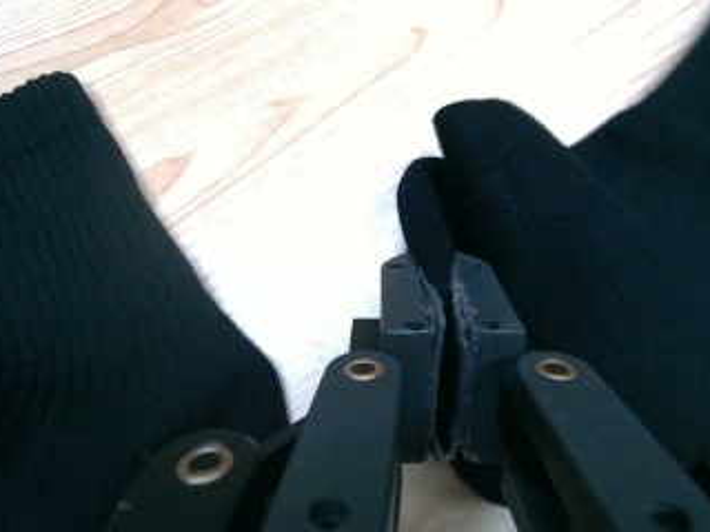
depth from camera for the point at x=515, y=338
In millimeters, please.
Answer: 74
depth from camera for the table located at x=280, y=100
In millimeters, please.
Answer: 145
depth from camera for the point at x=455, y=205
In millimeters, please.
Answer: 108
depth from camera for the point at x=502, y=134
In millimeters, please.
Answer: 110
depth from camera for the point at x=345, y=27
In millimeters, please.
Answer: 155
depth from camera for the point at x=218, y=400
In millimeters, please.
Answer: 92
